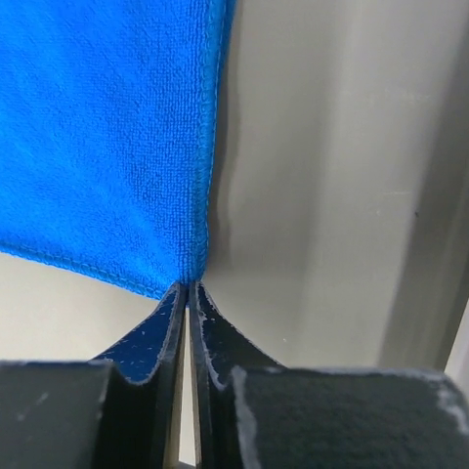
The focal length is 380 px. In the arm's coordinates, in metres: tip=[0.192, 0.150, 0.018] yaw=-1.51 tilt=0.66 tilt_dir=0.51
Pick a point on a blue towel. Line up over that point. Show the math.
Blue towel: pixel (51, 122)
Spot straight below the gripper: (195, 280)
Gap right in the image: about -0.059 m
Gap up in the image: about 0.062 m
Image right, in the arm's axes = (cos(yaw), sin(yaw)) = (cos(-1.51), sin(-1.51)) = (0.061, -0.998)
Image up, in the arm's axes = (-sin(yaw), cos(yaw)) = (0.998, 0.061)
Move = gap right * image right + gap up * image up = -0.059 * (0.061, -0.998) + 0.062 * (0.998, 0.061) = (0.058, 0.063) m
Goal = tip + move = (0.192, 0.150) + (0.058, 0.063) = (0.250, 0.213) m
Length of the move = sqrt(0.058^2 + 0.063^2) = 0.086 m
Lined up before moving (within 0.02 m)? 0.086 >= 0.02, so no
